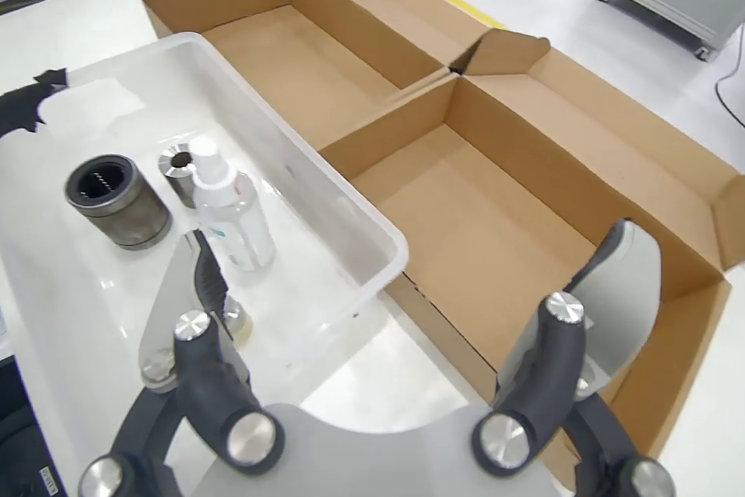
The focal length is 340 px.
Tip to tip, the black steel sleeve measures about 8.3 cm.
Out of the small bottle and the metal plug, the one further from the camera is the metal plug.
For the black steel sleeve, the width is 5.1 cm.
